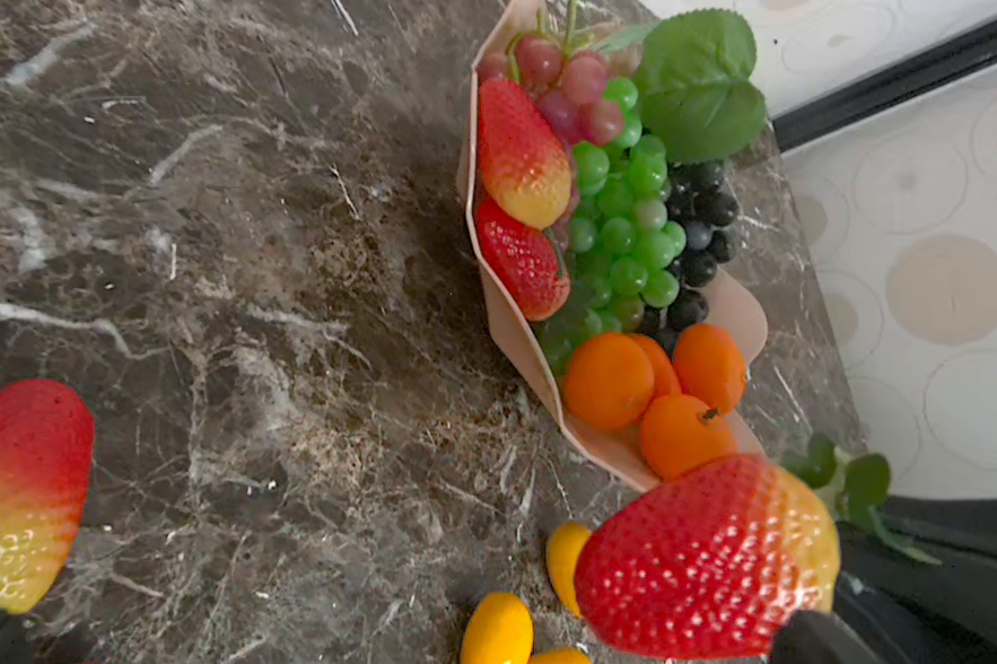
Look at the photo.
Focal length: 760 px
Which half of the picture would contain the red-and-yellow strawberry near (718, 552), right or left, after a flip that keeps the left and right edges where they are? -> Right
If the red-and-yellow strawberry near (718, 552) were pushed sideways until it fit snugly against the top strawberry near (523, 157), which way would it travel in the photo, right or left? -> Left
Measuring in pixels up from the bottom edge of the photo, is the top strawberry near (523, 157) at a greater height than the red-and-yellow strawberry near (718, 552)? -> Yes
Moving the red-and-yellow strawberry near (718, 552) and the top strawberry near (523, 157) only sideways so that one eclipses the other as seen from the camera, which does the eclipsing, the red-and-yellow strawberry near (718, 552) or the top strawberry near (523, 157)? -> The red-and-yellow strawberry
A rangefinder aimed at the red-and-yellow strawberry near (718, 552) accidentally measured the top strawberry near (523, 157) instead. Is the resulting reading for the red-and-yellow strawberry near (718, 552) too high or too low? -> Too high
